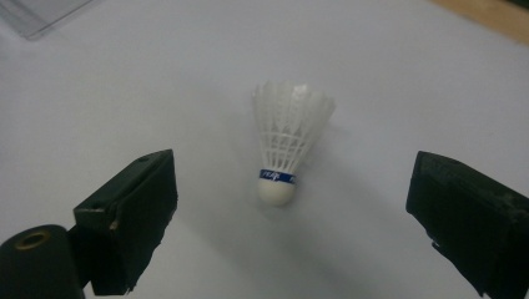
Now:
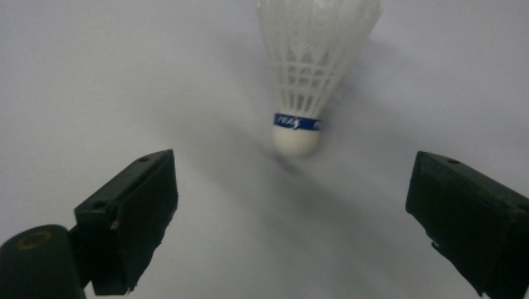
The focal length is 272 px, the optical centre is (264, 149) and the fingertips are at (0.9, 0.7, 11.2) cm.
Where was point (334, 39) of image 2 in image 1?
[305, 119]
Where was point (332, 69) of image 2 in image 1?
[304, 139]
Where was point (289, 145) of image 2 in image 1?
[271, 193]
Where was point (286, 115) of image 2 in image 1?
[269, 170]
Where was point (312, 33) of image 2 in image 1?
[290, 114]
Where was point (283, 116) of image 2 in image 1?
[267, 171]
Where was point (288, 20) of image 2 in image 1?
[274, 105]
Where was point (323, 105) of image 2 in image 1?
[297, 165]
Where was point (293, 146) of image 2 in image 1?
[274, 194]
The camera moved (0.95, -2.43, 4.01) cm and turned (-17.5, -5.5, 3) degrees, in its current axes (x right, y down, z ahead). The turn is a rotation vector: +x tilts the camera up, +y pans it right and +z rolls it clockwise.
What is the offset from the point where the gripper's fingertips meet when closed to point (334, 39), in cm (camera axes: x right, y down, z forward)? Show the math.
Same point in image 1: (305, 119)
Lens distortion: small, but there's too little parallax to triangulate reliably
Depth by eye ≈ 11.8 cm
Right of the camera = (x - centre x) * depth / focal length = (334 - 264) * 11.8 / 272 = 3.0 cm
Down from the camera = (y - centre y) * depth / focal length = (39 - 149) * 11.8 / 272 = -4.8 cm
Offset = (right, down, depth) - fingertips = (3.0, -4.8, 11.8) - (0.9, 0.7, 11.2) = (2.1, -5.5, 0.6) cm
If I closed now, would that point be between the fingertips? no
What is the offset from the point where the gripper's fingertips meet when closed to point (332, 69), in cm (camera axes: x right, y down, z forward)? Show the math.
Same point in image 1: (304, 139)
Lens distortion: small
Corrected for the turn = (304, 139) rotated by (17.5, 5.5, -3) degrees = (332, 48)
Parallax in y = 48 - 69 = -21 px
Pixels from centre = 48 - 149 = -101 px
Depth = (focal length * move down - pixels from centre * move ahead) / parallax = (272 * (-2.43) - (-101) * 4.01) / (-21) = (-660.96 - (-405.01)) / (-21) = -255.95 / (-21) = 12.2 cm
Right of the camera = (x - centre x) * depth / focal length = (332 - 264) * 12.2 / 272 = 3.0 cm
Down from the camera = (y - centre y) * depth / focal length = (69 - 149) * 12.2 / 272 = -3.6 cm
Offset = (right, down, depth) - fingertips = (3.0, -3.6, 12.2) - (0.9, 0.7, 11.2) = (2.1, -4.3, 1.0) cm
If I closed now, would that point be between the fingertips? no
